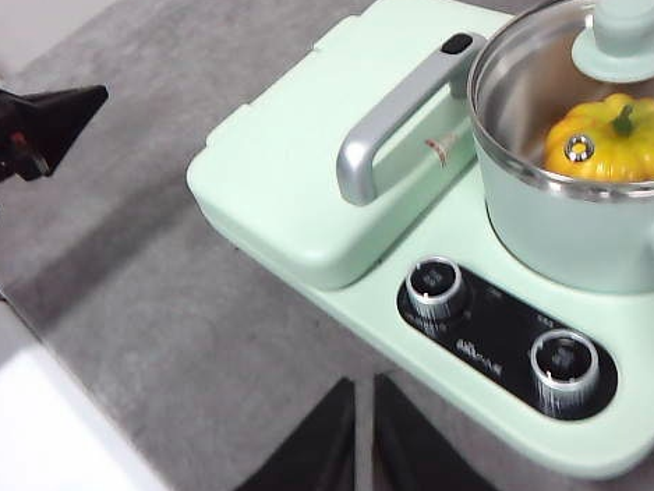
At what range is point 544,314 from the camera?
34.8cm

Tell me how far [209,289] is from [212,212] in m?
0.081

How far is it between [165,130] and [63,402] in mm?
296

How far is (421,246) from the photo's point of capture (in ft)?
1.324

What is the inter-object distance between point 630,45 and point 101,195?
494 mm

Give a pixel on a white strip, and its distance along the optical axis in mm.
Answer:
(29, 473), 454 mm

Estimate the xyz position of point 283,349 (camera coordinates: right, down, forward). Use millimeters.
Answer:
(-31, 75, 455)

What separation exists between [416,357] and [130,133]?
44.7cm

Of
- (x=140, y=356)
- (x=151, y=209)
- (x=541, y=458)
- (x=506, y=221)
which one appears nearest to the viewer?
(x=541, y=458)

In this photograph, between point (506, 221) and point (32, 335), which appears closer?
point (506, 221)

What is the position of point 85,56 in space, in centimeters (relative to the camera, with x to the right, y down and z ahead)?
(-29.8, -23.5, 80.2)

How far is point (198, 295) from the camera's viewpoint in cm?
51.0

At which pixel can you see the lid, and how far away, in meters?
(629, 35), 0.286 meters

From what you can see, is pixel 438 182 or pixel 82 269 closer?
pixel 438 182

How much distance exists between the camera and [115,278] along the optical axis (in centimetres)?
55.0

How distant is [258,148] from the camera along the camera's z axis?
18.01 inches

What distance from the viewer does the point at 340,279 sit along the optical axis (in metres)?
0.394

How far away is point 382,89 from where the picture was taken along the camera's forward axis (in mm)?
453

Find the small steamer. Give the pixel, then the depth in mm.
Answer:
(601, 229), 301 mm

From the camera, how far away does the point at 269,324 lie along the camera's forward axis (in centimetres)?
47.2

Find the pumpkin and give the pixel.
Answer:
(619,147)
